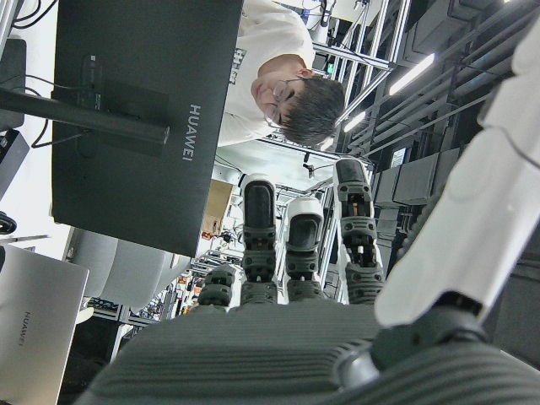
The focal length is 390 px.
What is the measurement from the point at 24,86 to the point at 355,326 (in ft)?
2.880

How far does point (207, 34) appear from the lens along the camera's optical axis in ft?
2.209

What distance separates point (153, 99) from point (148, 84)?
0.089ft

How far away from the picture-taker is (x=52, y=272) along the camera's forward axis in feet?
2.639

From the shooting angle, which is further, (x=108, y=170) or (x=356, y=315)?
(x=108, y=170)

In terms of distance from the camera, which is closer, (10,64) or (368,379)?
(368,379)

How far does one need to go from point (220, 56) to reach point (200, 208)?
0.293 meters

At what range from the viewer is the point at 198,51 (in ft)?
2.239

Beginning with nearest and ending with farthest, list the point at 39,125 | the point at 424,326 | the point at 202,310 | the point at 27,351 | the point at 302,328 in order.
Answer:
1. the point at 424,326
2. the point at 302,328
3. the point at 202,310
4. the point at 27,351
5. the point at 39,125

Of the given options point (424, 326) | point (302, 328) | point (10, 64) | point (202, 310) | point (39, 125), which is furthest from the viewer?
point (39, 125)

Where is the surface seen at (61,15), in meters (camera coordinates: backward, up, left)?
(-0.685, 0.334, 0.370)

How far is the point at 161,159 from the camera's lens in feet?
2.482

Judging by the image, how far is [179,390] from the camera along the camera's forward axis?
90 mm

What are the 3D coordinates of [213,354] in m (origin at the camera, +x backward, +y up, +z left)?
(-0.098, -0.038, 0.014)

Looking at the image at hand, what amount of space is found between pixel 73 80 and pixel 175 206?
29.8 centimetres

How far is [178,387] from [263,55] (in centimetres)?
128.8

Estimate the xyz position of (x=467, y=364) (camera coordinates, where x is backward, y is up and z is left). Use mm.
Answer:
(-76, -31, -38)

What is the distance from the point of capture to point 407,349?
8.7 centimetres

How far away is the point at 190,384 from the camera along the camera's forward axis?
91 millimetres

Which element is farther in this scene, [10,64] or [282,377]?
[10,64]

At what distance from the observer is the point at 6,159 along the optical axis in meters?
0.754

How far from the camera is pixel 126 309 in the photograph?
212.3cm

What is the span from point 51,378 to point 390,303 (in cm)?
88.8
